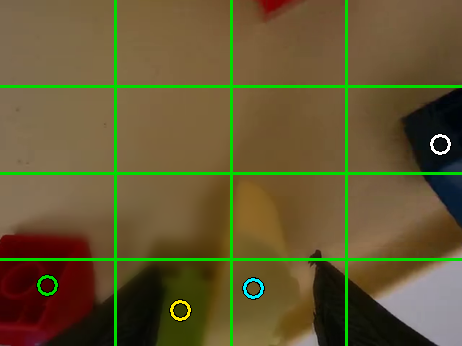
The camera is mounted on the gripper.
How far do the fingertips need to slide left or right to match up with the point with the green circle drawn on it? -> 68mm left
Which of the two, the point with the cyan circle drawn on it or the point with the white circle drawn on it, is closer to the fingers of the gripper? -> The point with the cyan circle drawn on it
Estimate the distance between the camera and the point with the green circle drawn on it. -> 99mm
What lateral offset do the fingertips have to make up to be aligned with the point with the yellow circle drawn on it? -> 21mm left
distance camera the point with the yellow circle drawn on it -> 101mm
